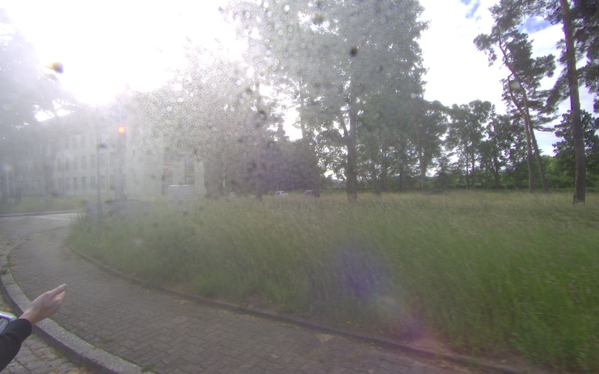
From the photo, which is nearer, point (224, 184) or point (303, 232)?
point (303, 232)

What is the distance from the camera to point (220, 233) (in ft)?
17.7

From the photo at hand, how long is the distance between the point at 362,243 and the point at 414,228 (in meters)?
0.77

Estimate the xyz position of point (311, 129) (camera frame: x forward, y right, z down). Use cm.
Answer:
(2165, 84, -377)

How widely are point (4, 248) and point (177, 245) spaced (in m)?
7.48

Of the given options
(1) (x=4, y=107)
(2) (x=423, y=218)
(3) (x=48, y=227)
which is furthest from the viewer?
(1) (x=4, y=107)

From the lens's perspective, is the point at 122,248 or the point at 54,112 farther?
the point at 54,112

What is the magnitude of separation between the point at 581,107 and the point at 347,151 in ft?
43.2

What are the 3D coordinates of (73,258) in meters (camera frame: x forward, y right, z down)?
(6.83, -4.91, 1.50)

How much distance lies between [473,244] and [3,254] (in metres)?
9.97

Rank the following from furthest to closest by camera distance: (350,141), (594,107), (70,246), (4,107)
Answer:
(594,107), (4,107), (350,141), (70,246)

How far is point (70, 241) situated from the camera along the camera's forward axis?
8.79 meters

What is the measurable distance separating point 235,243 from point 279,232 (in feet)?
2.71

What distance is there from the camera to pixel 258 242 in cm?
494

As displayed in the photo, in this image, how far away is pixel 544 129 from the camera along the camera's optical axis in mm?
45194

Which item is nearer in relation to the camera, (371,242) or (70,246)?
(371,242)

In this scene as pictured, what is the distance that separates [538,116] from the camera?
45389 mm

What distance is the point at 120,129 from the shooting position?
49.9 metres

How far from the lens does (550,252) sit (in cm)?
362

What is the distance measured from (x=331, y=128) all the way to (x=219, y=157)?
933cm

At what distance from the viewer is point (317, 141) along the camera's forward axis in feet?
66.4

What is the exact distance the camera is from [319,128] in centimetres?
2013

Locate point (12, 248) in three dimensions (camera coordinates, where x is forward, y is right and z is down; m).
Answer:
(8.24, -7.52, 1.56)
